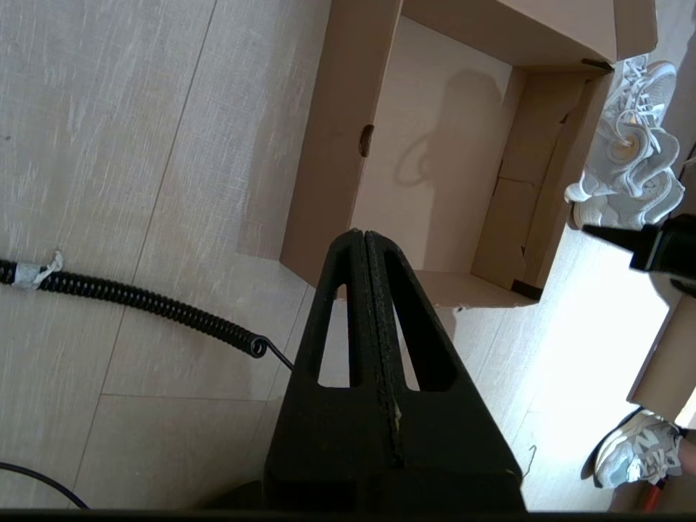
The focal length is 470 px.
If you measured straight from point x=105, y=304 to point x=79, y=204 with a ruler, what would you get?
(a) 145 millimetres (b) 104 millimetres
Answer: (b) 104 millimetres
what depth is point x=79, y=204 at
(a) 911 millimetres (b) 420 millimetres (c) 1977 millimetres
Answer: (b) 420 millimetres
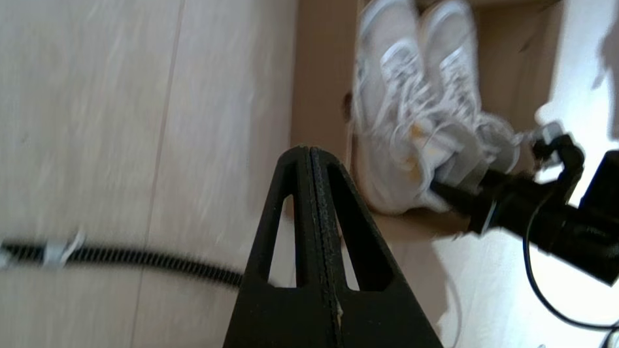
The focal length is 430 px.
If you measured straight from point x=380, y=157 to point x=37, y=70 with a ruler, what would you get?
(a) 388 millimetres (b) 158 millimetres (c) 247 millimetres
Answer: (a) 388 millimetres
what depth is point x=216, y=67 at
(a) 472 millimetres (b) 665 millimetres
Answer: (a) 472 millimetres
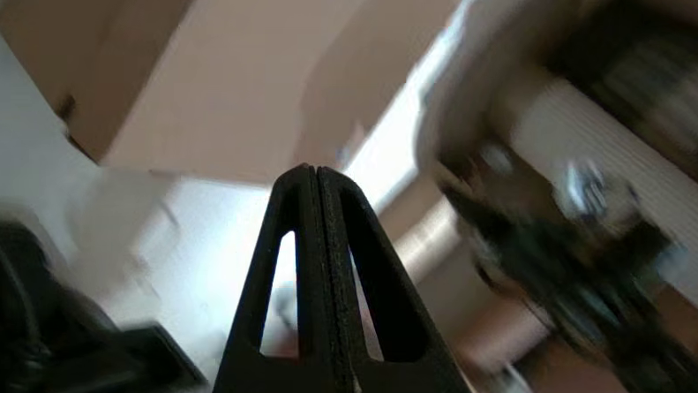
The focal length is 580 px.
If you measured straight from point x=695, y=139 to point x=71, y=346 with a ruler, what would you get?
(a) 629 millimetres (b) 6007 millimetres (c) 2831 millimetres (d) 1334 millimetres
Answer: (d) 1334 millimetres
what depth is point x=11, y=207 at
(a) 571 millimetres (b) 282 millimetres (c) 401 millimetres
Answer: (a) 571 millimetres
